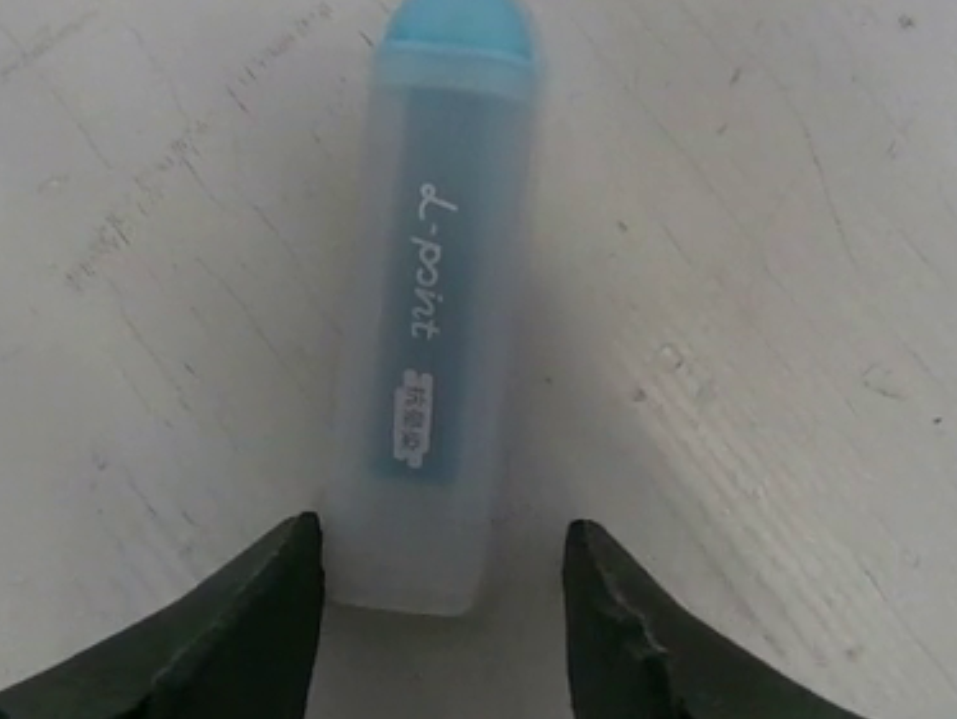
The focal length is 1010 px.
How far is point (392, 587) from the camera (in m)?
0.14
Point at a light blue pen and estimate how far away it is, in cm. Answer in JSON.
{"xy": [459, 70], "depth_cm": 13.7}
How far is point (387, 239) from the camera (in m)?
0.14
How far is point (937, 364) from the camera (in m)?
0.15
